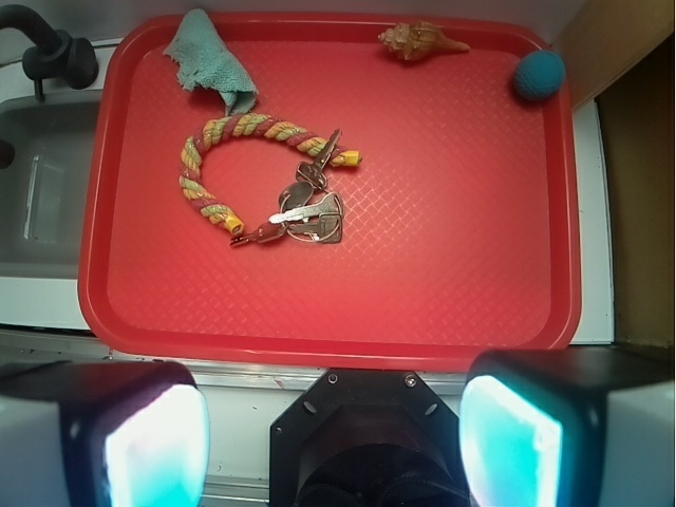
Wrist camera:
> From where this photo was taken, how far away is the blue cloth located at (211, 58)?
Approx. 28.4 cm.
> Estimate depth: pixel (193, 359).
Approx. 28.5 cm.
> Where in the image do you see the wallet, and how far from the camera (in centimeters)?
I can't see the wallet here.
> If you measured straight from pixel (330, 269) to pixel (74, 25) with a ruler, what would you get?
Approx. 34.7 cm.
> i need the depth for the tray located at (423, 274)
Approx. 28.7 cm.
